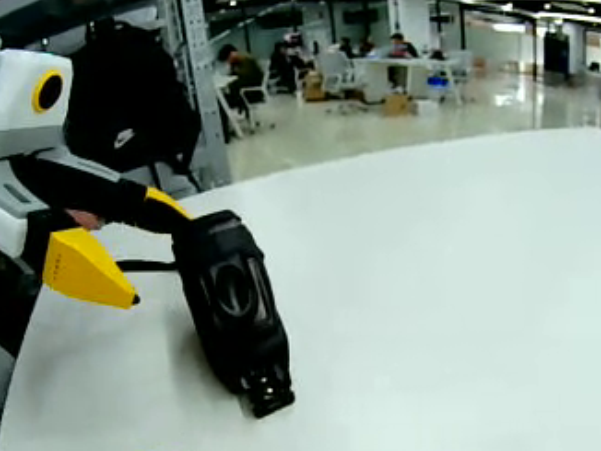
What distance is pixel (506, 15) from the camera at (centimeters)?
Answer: Approx. 483.1 cm.
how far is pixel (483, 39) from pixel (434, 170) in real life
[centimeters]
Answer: Approx. 583.2 cm.
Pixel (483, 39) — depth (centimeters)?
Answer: Approx. 495.9 cm.
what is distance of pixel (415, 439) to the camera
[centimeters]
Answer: Approx. 16.9 cm.
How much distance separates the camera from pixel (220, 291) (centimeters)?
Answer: Approx. 20.6 cm.
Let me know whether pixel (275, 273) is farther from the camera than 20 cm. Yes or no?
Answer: Yes.
